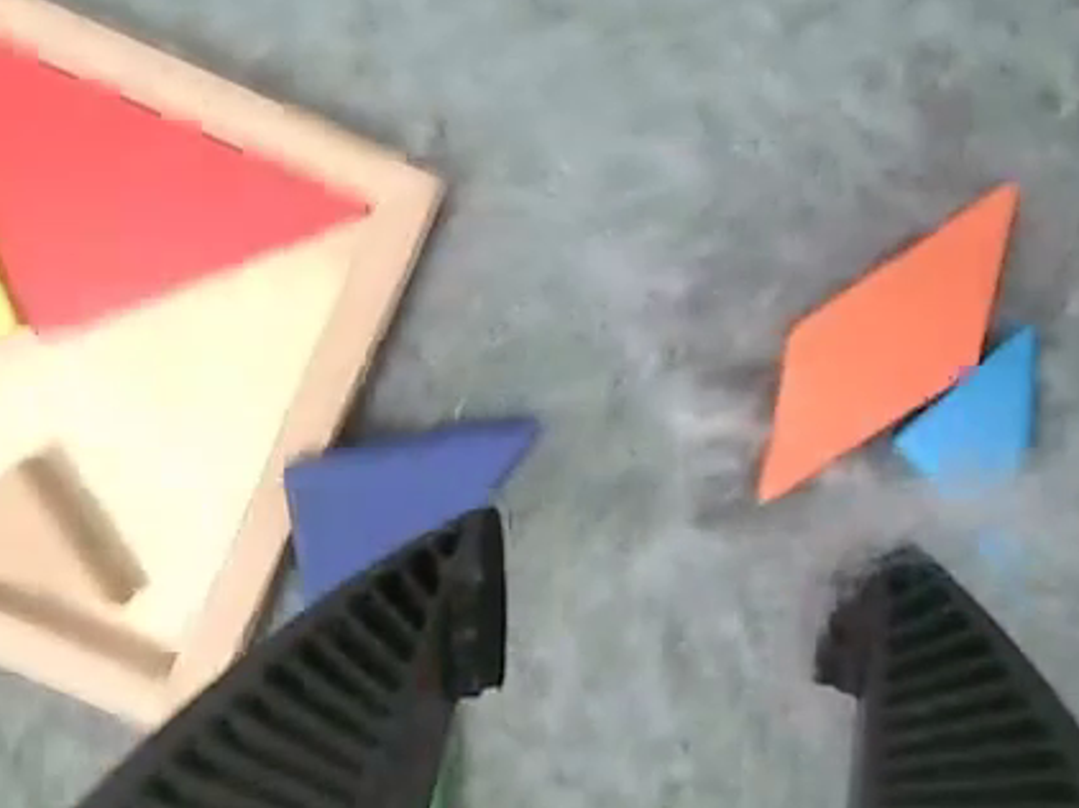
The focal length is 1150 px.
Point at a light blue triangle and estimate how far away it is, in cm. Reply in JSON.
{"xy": [975, 412], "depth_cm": 22.3}
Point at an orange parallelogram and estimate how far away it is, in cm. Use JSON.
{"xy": [893, 341], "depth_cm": 21.9}
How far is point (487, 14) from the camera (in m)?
0.22
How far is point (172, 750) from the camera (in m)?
0.09
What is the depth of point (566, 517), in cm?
23.2
